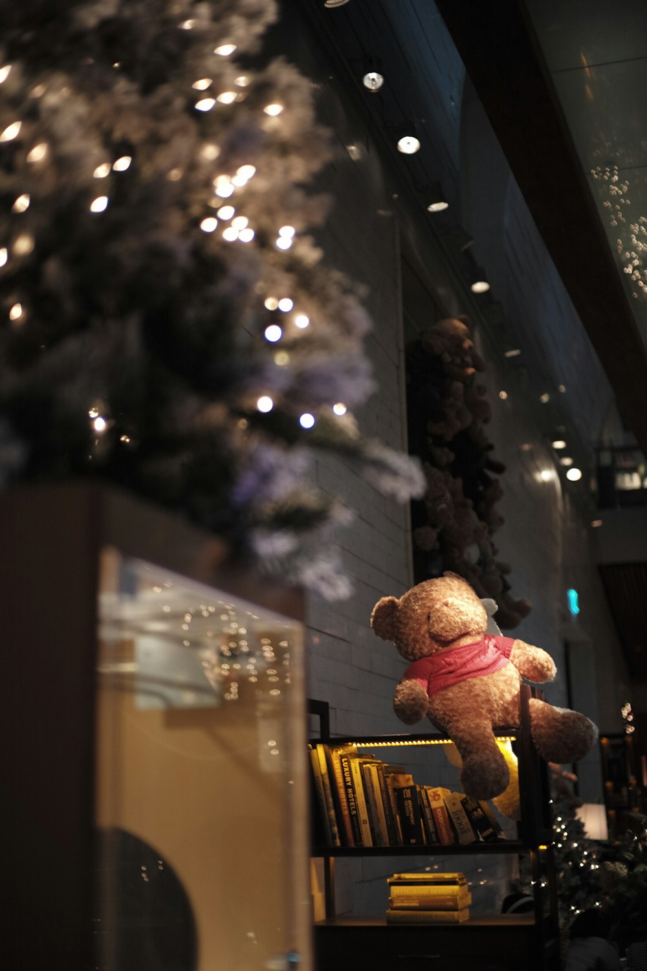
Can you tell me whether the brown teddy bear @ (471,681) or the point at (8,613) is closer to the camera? The point at (8,613) is nearer.
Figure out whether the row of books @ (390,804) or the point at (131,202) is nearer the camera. Should be the point at (131,202).
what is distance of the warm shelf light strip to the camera About 4.14 meters from the camera.
